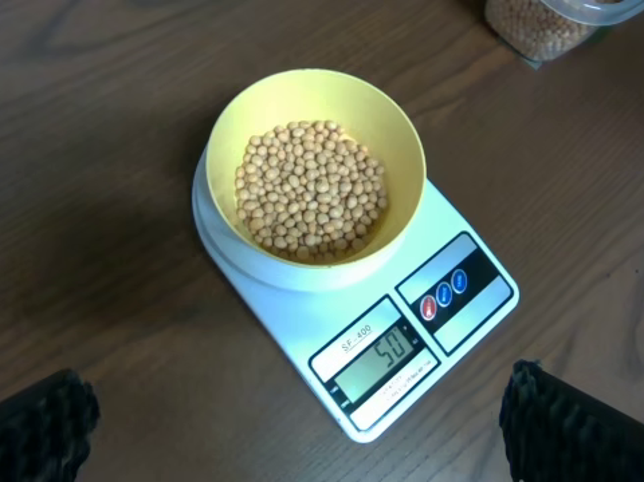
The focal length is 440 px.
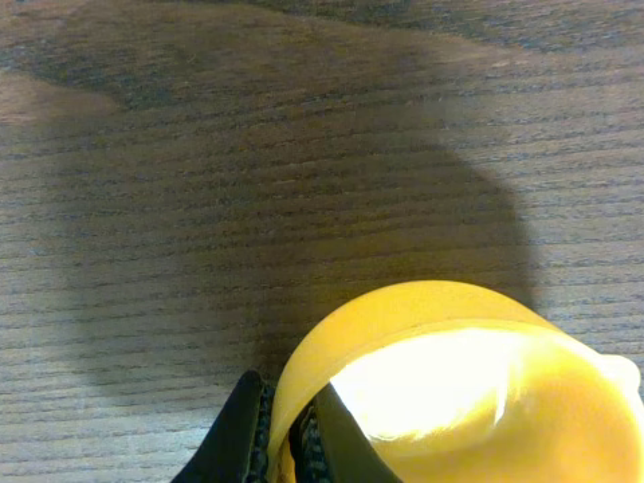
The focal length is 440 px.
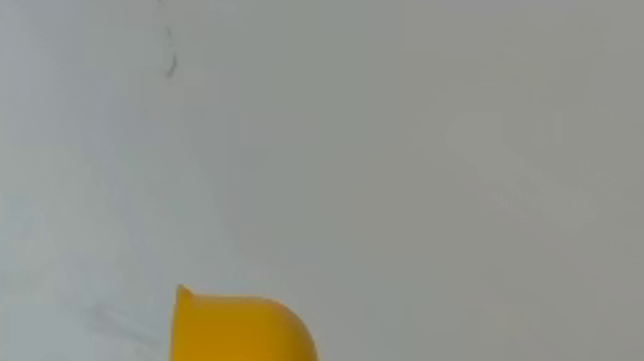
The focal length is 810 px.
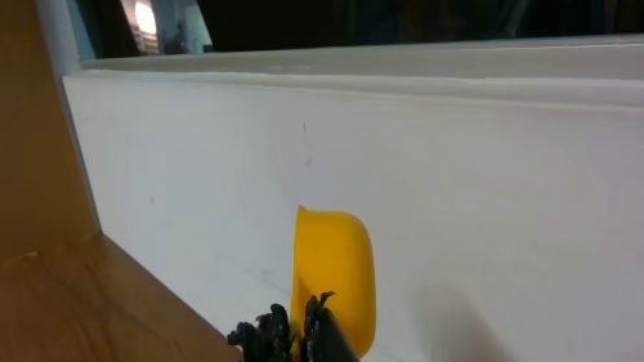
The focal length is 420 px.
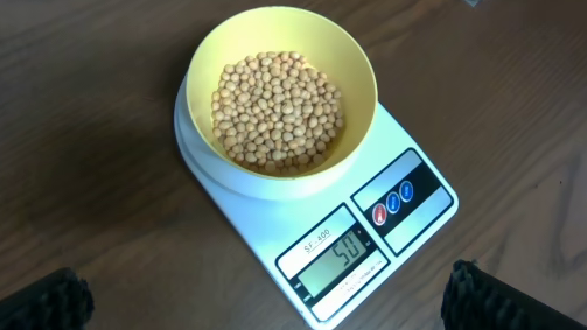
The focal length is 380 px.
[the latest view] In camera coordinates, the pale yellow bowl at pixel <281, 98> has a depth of 10.6 in.
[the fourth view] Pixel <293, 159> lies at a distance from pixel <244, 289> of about 8.2 in.
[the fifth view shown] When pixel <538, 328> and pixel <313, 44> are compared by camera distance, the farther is pixel <313, 44>.
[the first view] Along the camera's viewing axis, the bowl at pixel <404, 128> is 10.0 in out.
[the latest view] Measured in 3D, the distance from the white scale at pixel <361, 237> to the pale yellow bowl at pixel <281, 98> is 4.5 in.
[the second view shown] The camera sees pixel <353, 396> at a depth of 3.8 in.
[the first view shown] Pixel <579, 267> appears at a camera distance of 13.1 in.
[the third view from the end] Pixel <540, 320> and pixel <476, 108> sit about 2.7 in from each other.
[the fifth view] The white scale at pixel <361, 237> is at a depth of 11.0 in.
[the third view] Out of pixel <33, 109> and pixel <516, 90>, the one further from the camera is pixel <33, 109>.
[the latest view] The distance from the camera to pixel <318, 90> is 10.9 in.
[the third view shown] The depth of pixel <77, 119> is 15.1 in.
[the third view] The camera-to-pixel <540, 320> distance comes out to 10.3 in.
